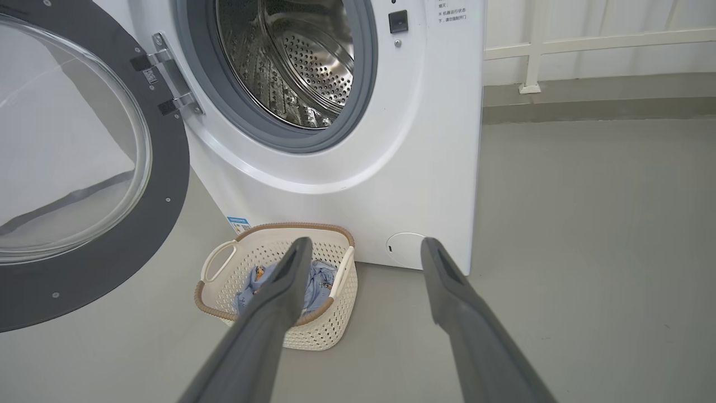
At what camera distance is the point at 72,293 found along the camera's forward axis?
1.284 feet

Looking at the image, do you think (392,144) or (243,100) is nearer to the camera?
(392,144)

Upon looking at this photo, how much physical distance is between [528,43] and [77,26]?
1114mm

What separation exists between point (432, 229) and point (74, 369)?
82.7 cm

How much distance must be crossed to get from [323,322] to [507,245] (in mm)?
415

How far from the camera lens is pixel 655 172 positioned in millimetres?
654

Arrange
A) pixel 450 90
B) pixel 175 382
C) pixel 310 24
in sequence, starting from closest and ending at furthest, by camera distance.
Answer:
1. pixel 450 90
2. pixel 175 382
3. pixel 310 24

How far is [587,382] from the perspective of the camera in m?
0.36

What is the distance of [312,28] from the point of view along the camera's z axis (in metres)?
0.63

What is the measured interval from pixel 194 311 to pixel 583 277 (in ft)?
2.63

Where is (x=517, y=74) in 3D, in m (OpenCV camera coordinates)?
(0.589, -0.460, 0.997)

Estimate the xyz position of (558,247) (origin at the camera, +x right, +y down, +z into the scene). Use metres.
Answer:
(0.409, 0.098, 0.549)

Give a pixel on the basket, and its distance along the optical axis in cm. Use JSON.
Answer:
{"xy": [274, 230], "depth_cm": 60.5}

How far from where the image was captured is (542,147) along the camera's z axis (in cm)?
84.4

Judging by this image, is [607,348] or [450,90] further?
[607,348]

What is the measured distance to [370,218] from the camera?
0.51 metres

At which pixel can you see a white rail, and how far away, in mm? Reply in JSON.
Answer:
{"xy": [559, 44], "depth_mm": 855}

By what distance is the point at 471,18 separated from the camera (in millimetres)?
271

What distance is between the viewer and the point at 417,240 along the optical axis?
0.50 m
